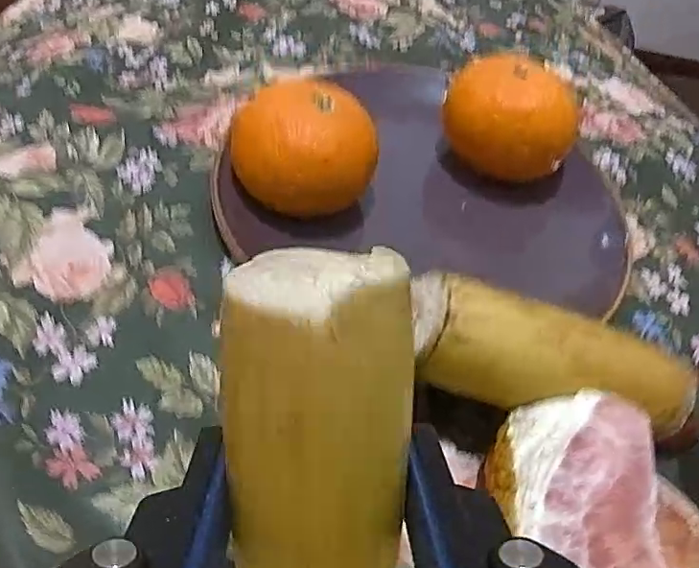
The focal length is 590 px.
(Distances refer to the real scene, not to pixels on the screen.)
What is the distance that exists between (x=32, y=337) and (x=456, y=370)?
146 millimetres

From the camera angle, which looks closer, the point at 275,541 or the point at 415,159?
the point at 275,541

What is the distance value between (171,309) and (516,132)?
17.0cm

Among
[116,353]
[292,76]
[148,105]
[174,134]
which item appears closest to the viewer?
[116,353]

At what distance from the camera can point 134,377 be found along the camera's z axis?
0.190 metres

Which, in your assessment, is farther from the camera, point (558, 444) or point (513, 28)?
point (513, 28)

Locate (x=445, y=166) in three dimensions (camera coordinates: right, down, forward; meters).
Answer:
(0.049, -0.060, 0.295)

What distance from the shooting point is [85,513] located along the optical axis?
0.153 m

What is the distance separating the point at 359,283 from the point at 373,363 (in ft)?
0.042

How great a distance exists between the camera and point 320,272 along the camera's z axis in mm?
95

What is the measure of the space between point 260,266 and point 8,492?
0.390 ft

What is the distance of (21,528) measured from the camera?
14.1cm

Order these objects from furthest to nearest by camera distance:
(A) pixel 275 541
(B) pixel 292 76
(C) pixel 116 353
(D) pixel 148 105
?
(B) pixel 292 76
(D) pixel 148 105
(C) pixel 116 353
(A) pixel 275 541

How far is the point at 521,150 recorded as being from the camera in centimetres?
26.3

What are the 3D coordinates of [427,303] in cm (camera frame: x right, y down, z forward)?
(2.2, 0.6, 16.9)

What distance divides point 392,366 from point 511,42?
1.409 feet

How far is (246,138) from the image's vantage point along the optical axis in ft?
0.766

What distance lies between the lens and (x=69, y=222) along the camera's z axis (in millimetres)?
233

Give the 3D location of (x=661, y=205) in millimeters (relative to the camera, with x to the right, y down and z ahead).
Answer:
(186, -47, 315)

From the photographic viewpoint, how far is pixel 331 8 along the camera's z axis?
0.433 meters

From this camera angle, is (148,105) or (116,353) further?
(148,105)

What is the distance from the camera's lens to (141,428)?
17.7cm

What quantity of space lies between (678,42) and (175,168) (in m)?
2.169
